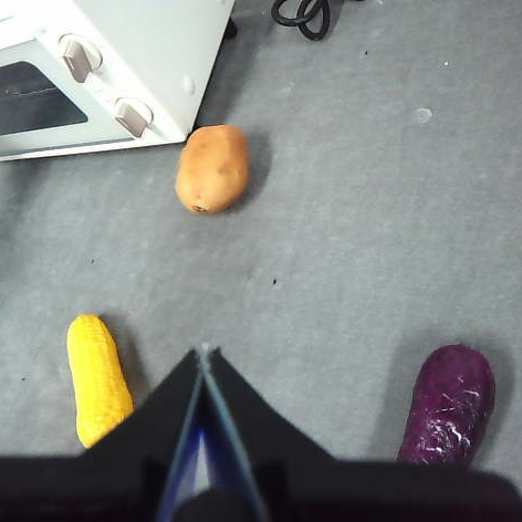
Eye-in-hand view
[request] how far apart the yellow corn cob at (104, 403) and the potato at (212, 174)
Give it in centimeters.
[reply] Estimated: 21 cm.
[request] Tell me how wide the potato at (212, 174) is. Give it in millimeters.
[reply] I'd put it at 62 mm.
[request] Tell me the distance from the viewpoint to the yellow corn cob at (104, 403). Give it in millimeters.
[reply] Its depth is about 395 mm.
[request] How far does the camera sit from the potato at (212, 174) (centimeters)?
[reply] I'd say 43 cm.
